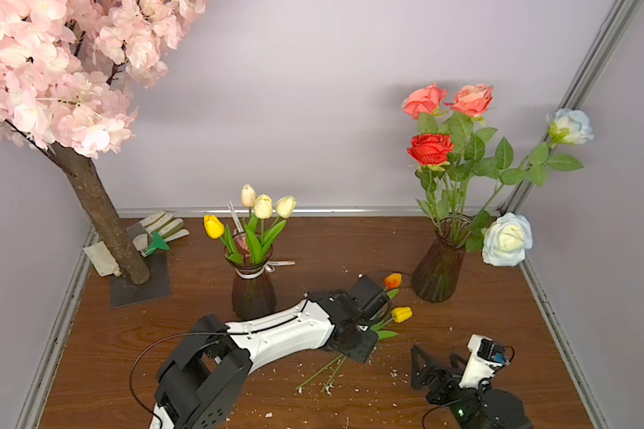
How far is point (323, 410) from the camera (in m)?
0.880
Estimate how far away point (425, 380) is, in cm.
73.5
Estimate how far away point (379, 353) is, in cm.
95.8
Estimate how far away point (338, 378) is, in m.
0.919
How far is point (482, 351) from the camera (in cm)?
71.1
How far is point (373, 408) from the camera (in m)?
0.881
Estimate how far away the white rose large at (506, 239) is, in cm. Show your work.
True size: about 8.9 cm
Endpoints: (506, 212), (506, 266)
Size in pixels = 266 - 212 = 54 px
Focal length: about 430 px
Depth = focal length * true size / size in pixels = 430 * 8.9 / 54 = 70.9 cm
